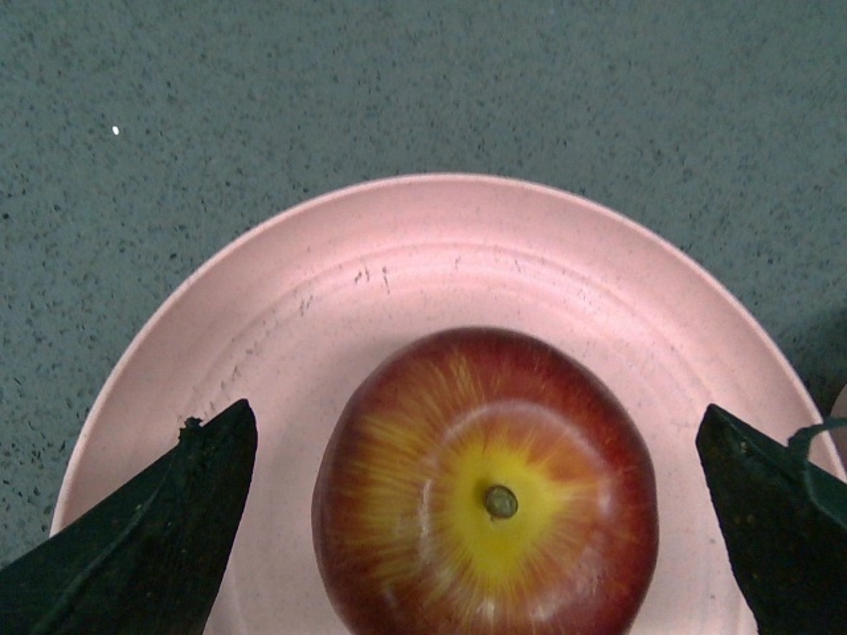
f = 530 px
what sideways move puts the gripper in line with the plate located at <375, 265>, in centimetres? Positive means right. -3
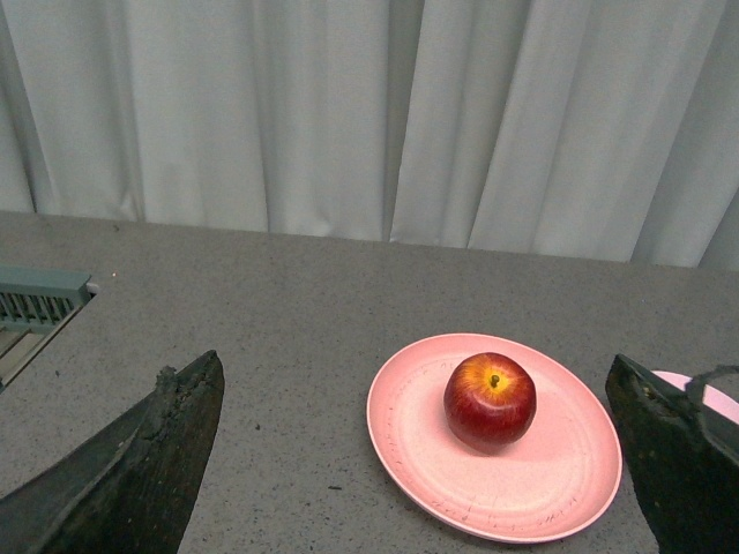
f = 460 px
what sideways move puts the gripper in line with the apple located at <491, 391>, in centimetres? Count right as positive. +9
